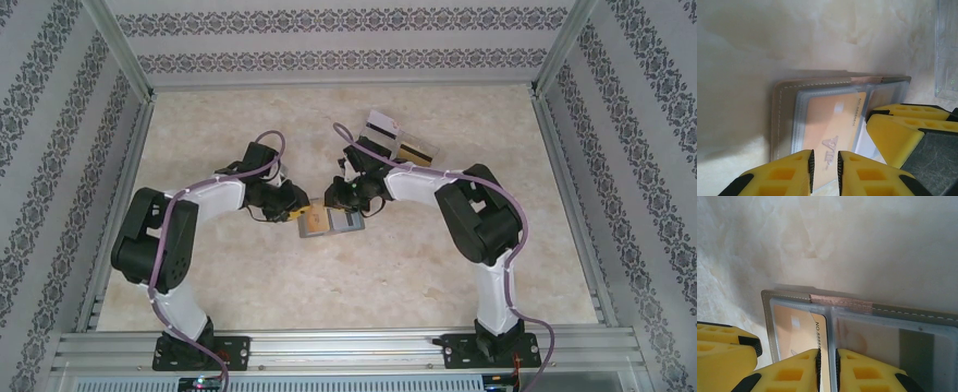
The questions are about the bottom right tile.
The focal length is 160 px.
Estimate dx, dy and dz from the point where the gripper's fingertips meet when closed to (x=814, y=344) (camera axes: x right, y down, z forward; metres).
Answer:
(-0.009, -0.004, 0.012)

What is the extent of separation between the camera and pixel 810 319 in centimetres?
10.3

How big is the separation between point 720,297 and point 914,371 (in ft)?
0.85

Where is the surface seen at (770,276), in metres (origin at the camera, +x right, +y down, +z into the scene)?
(-0.049, -0.016, 0.138)

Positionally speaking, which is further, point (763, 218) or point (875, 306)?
point (763, 218)

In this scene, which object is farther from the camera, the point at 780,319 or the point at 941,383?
the point at 780,319

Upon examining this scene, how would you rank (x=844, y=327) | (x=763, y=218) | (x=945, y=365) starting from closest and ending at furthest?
(x=945, y=365)
(x=844, y=327)
(x=763, y=218)

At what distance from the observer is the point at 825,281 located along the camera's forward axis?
0.10 meters

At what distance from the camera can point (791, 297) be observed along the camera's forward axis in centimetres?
12.2

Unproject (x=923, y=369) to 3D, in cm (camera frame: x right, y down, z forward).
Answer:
(4.0, 3.1, 6.7)

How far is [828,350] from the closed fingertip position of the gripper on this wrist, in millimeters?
6

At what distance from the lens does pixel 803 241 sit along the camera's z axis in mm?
104

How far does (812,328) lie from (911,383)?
6.2cm

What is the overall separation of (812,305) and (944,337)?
6.8cm

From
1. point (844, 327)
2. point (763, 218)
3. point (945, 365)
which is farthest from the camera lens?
point (763, 218)

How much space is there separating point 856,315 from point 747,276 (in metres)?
0.13

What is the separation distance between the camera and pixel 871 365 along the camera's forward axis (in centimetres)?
7.0

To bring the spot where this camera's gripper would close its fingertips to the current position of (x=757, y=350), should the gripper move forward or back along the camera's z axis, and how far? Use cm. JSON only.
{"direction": "forward", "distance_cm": 3.4}

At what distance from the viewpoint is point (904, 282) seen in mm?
71

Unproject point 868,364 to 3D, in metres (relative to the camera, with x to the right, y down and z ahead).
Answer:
(0.018, 0.030, 0.071)

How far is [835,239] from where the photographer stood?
8.9cm

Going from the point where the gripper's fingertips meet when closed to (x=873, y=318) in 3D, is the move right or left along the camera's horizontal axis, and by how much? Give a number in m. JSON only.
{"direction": "right", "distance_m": 0.022}

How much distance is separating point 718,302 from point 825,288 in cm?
21.8

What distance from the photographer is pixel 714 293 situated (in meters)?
0.25

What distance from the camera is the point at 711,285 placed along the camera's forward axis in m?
0.25
